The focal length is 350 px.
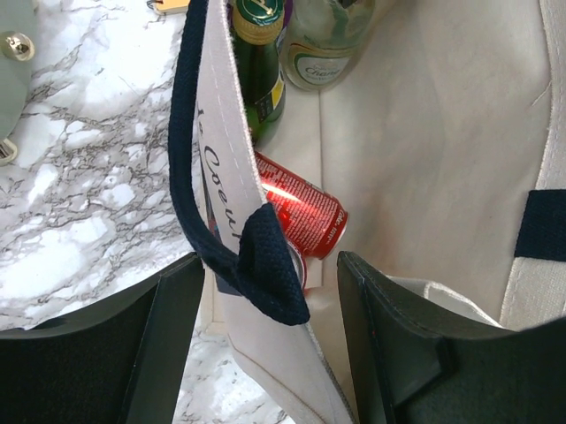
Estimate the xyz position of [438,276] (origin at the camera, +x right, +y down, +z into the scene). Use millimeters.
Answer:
(102, 40, 231)

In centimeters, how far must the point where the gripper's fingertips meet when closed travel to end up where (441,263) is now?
13.9

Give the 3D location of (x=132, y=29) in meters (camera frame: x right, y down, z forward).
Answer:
(-0.161, -0.196, 0.359)

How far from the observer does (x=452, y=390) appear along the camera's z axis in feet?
0.18

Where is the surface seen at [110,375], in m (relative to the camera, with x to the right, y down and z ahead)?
(-0.036, 0.032, 0.069)

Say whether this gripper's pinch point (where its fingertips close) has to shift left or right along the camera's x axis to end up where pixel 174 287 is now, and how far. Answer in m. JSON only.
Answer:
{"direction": "left", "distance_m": 0.028}

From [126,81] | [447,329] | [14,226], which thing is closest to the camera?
[447,329]

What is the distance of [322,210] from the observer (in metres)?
0.30

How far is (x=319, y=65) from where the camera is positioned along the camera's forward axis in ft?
1.04

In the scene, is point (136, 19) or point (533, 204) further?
point (136, 19)

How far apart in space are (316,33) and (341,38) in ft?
0.08

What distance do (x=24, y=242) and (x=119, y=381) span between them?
0.32 m

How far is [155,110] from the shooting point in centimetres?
35.3

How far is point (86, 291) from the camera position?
1.058ft

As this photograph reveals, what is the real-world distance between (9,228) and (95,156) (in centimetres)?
10.0

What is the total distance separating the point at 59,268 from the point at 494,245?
0.36 meters

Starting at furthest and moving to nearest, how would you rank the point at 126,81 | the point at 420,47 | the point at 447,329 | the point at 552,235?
the point at 126,81 > the point at 420,47 > the point at 552,235 > the point at 447,329

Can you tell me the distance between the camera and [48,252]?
321mm

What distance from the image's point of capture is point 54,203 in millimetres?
327

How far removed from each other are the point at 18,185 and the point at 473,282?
390 millimetres

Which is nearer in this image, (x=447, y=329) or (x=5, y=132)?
(x=447, y=329)

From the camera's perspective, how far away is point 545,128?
0.19 metres

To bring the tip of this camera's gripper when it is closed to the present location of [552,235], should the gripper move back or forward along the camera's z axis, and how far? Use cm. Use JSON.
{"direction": "forward", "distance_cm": 2.8}

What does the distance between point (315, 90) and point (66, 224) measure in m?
0.29

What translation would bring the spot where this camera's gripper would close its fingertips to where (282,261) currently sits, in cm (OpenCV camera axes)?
(0.6, -0.5, -4.8)

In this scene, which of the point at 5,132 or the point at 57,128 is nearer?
the point at 5,132

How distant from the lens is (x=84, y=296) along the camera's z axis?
1.056 ft
